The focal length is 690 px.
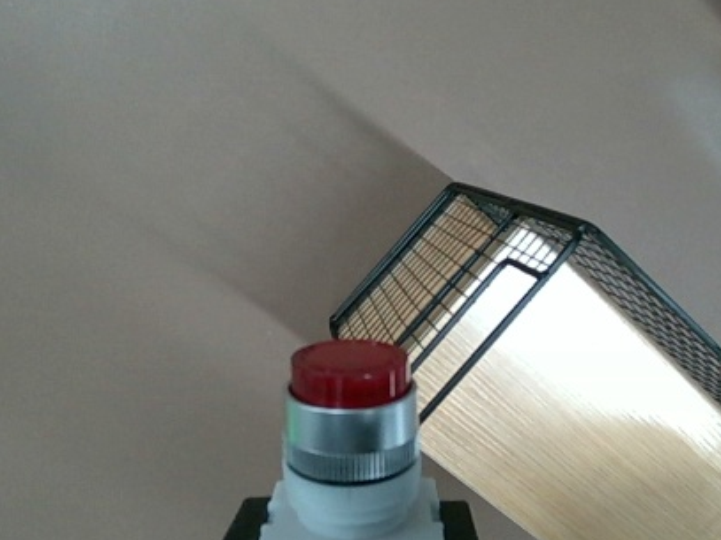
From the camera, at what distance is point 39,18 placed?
1.655ft

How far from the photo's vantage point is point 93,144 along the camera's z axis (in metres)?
0.524

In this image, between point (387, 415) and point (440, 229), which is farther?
point (440, 229)

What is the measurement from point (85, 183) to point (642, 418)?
43.6 centimetres

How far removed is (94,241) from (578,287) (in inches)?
14.17

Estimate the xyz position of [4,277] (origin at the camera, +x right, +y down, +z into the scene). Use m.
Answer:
(-0.270, 0.006, 0.536)

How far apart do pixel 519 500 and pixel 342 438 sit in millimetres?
362

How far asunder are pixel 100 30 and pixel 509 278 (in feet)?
1.140

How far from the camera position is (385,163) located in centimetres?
55.2

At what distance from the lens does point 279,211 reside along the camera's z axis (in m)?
0.550

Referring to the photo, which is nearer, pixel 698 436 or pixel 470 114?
pixel 698 436

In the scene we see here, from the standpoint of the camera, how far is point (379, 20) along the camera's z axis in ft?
1.741

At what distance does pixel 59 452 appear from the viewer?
0.568 meters

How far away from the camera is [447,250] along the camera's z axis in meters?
0.467

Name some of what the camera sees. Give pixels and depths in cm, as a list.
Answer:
- red button [349, 464]: 12.5 cm

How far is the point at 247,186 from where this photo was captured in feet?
1.783

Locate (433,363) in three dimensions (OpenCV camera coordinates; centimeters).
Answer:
(4.4, 5.7, 41.1)

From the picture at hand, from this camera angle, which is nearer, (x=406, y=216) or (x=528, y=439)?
(x=528, y=439)
